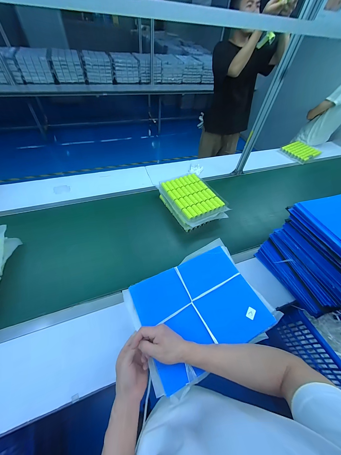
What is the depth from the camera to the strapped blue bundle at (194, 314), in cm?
52.0
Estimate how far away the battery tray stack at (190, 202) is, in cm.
106.2
